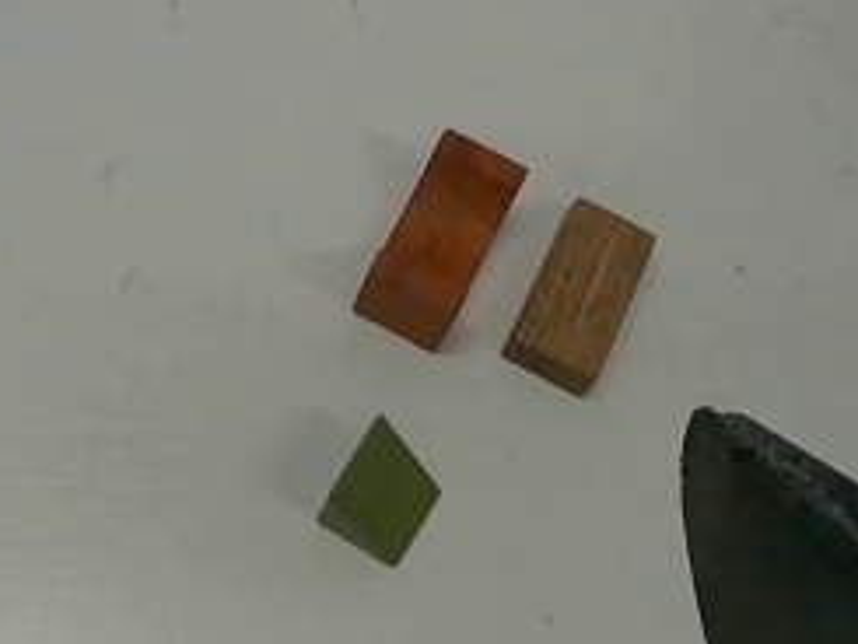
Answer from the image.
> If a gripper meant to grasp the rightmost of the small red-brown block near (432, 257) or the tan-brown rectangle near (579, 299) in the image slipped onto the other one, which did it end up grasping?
the small red-brown block
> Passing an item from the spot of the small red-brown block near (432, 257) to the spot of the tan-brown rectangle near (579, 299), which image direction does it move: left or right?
right
